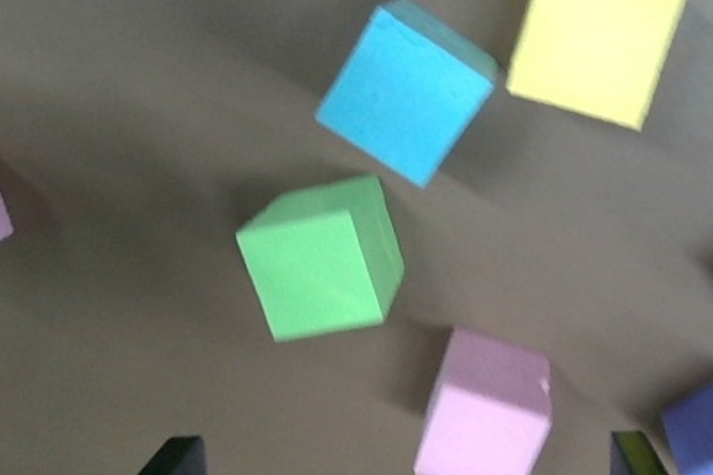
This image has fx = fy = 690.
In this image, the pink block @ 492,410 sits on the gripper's right.
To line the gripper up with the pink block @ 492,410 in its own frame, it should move 3.2 centimetres right and 7.5 centimetres down.
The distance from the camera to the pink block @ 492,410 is 35.6 centimetres.
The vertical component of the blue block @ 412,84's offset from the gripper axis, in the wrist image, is 9.1 centimetres up.
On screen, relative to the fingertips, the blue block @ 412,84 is higher.
